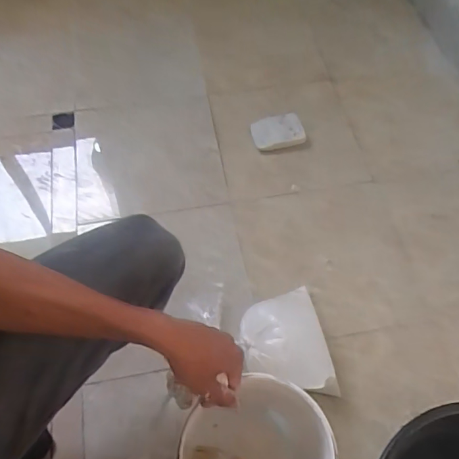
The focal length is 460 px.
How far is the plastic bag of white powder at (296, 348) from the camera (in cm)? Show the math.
Edge pixels: (302, 286), (338, 396)
True span ≈ 18.1 cm
Span in pixels = √((338 - 302)² + (396 - 286)²) = 116 px
Depth = focal length × true span / span in pixels = 460 × 18.1 / 116 = 71.8 cm
